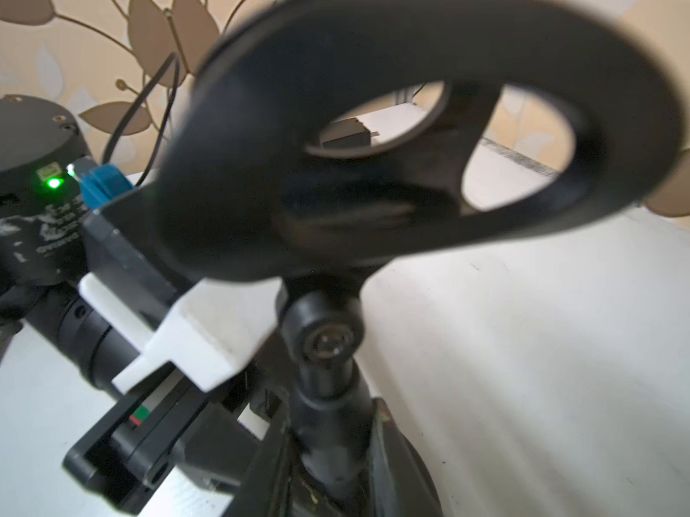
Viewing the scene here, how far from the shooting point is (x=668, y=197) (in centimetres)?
36.1

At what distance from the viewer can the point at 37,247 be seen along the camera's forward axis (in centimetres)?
11.2

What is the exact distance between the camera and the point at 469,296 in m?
0.291

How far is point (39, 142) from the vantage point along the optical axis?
0.105 meters

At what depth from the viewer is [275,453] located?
2.58 inches

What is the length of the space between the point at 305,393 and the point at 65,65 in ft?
2.285

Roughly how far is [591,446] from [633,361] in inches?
3.28

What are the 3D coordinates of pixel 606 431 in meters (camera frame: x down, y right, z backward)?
(0.108, 0.173, -0.207)

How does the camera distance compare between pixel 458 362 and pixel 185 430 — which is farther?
pixel 458 362

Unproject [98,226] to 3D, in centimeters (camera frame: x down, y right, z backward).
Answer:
(-0.7, -5.6, -6.2)

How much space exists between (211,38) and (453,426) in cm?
67.5

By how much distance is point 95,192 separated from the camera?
0.077 meters

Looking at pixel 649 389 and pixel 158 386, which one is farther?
pixel 649 389

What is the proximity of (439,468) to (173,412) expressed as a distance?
0.169m

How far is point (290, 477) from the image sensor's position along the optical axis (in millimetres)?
66

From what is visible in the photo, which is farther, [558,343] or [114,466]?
[558,343]

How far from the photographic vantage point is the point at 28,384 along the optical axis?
24.5 cm

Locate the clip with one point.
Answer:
(397,157)
